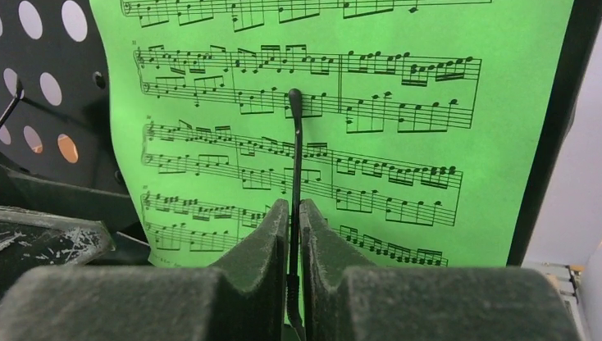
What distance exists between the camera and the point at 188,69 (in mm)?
172

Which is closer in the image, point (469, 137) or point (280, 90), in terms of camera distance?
point (469, 137)

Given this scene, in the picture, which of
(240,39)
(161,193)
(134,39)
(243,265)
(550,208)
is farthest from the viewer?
(550,208)

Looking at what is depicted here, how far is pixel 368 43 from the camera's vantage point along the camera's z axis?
0.436ft

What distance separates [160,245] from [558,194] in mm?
630

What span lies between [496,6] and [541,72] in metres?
0.025

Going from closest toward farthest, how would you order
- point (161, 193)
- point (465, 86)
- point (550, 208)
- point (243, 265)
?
point (243, 265) → point (465, 86) → point (161, 193) → point (550, 208)

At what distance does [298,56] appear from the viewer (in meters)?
0.147

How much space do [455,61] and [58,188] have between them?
23.2 cm

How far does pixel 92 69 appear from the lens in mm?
209

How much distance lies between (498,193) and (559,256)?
27.04 inches

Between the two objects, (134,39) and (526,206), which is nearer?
(526,206)

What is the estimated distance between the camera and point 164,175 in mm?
207

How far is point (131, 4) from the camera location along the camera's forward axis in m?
0.170

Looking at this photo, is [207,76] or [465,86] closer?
[465,86]

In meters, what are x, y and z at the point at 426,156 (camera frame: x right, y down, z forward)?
(0.049, -0.005, 0.139)

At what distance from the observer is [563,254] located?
658mm

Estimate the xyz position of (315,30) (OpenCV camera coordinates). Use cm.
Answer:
(0.6, -5.5, 14.0)

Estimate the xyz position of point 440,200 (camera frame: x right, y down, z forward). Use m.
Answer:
(0.055, 0.012, 0.142)

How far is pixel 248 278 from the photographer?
0.233 ft

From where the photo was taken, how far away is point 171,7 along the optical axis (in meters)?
0.162

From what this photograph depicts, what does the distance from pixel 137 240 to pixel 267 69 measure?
0.542 ft

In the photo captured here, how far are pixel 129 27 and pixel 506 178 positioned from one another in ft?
0.602
